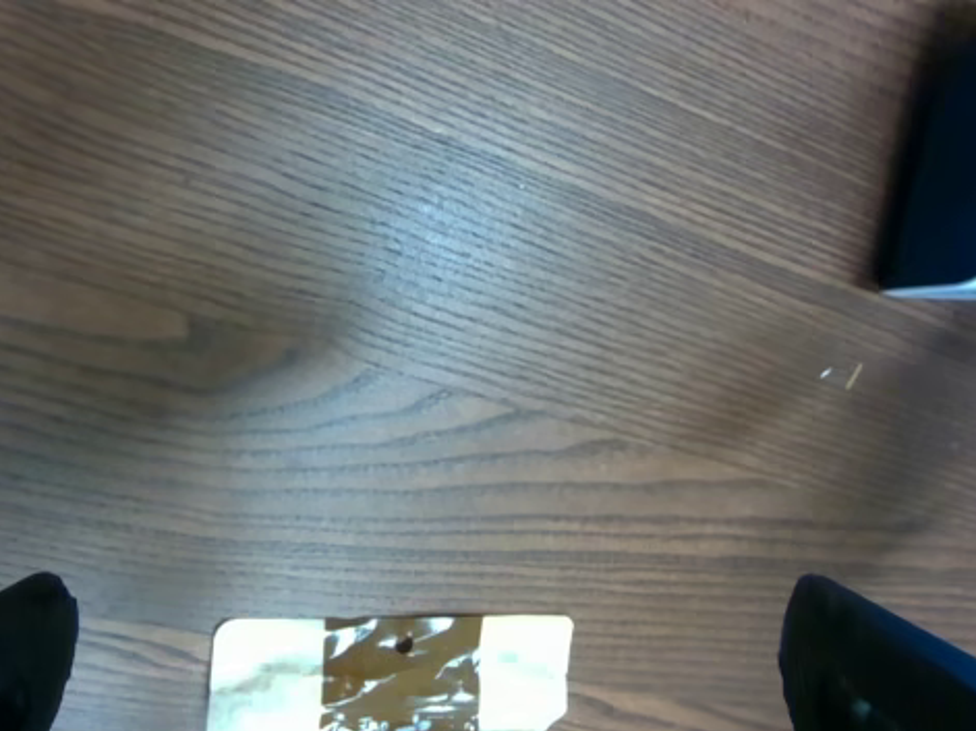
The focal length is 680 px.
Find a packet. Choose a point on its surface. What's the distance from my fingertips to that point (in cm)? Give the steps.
Where the fingertips would meet: pixel (409, 612), depth ≈ 9.5 cm
Packet: pixel (384, 680), depth ≈ 29.3 cm
Forward = object depth − fingertip depth = 29.3 − 9.5 = 19.8 cm
Right of the fingertips ≈ -1.3 cm
Down from the fingertips ≈ 10.0 cm
Distance = √(forward² + right² + down²) = √(19.8² + (-1.3)² + 10.0²) = 22.2 cm
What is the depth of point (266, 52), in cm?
22.6
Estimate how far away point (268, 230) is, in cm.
23.9
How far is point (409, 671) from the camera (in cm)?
29.5
